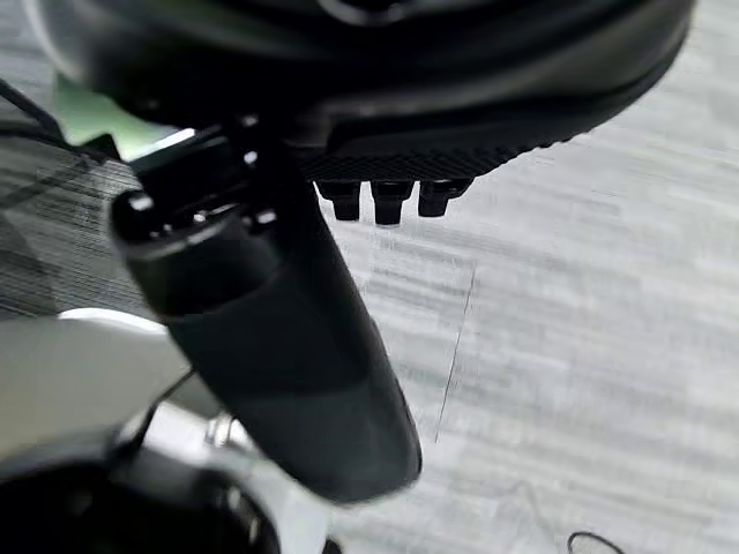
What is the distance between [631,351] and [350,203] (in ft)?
2.201

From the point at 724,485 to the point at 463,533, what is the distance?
0.430m

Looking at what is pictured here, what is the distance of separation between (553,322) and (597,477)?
0.254 metres

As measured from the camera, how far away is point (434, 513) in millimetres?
554

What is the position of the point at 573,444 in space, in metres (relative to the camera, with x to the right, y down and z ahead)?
(0.336, 0.257, 0.573)

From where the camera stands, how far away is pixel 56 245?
657mm

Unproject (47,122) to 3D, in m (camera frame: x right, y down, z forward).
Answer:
(-0.655, -0.338, 0.710)

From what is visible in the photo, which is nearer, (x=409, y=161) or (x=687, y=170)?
(x=409, y=161)

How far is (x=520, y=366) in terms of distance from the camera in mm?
599

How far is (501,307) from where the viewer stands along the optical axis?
0.620 m

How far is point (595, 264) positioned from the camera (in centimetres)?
63.4

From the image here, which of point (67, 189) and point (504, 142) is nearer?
point (504, 142)

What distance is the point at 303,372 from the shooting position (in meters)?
0.068

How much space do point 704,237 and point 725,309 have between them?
13.5 centimetres

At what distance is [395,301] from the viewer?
62.4 cm

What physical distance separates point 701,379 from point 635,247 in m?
0.245

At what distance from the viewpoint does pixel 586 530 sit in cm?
55.0

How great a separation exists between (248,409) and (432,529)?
0.609 m

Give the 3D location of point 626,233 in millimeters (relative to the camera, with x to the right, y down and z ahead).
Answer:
(475, -100, 644)

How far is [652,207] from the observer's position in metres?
0.652
